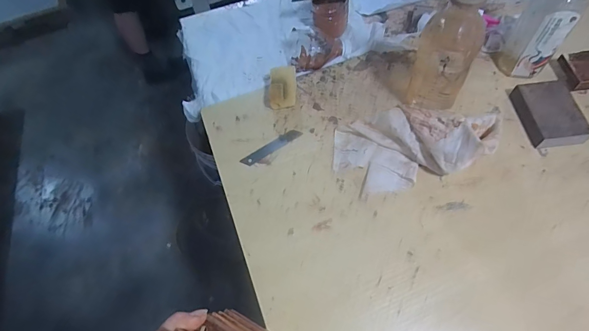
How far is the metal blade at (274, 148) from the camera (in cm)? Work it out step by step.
Edges: (244, 164), (298, 131)
Physical size: about 9.4 cm
Size in the image = sqrt((298 - 244)^2 + (164 - 131)^2) = 63 px
Focal length: about 350 px
Distance = focal length * physical size / size in the image = 350 * 9.4 / 63 = 52.2 cm
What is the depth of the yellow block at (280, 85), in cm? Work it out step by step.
Edges: (282, 66), (282, 108)
Physical size: about 6.7 cm
Size in the image = 108 - 66 = 42 px
Distance = focal length * physical size / size in the image = 350 * 6.7 / 42 = 55.8 cm
